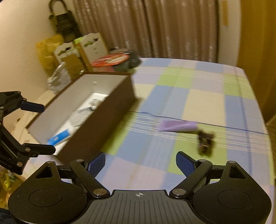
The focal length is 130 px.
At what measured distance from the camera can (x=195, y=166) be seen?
0.306 feet

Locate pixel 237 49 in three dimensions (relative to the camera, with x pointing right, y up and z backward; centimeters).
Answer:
(55.9, 36.8, -54.7)

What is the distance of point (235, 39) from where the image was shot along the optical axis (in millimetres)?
558

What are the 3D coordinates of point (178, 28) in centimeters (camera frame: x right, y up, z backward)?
(46.3, 97.1, -128.6)

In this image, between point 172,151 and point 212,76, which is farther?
point 212,76

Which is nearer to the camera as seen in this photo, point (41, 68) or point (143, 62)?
point (143, 62)

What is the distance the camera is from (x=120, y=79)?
0.472 meters

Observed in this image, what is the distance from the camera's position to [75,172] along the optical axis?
0.071 m

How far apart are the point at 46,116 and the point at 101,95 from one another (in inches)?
10.12

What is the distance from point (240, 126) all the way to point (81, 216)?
1.474ft

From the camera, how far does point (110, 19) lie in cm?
144.0

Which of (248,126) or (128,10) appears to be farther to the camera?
(128,10)

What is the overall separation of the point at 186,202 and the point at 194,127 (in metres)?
0.324

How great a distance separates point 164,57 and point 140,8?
0.715 m

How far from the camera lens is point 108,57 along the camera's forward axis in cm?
66.6

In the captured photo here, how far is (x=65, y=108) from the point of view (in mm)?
486

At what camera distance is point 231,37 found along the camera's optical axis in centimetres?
64.8
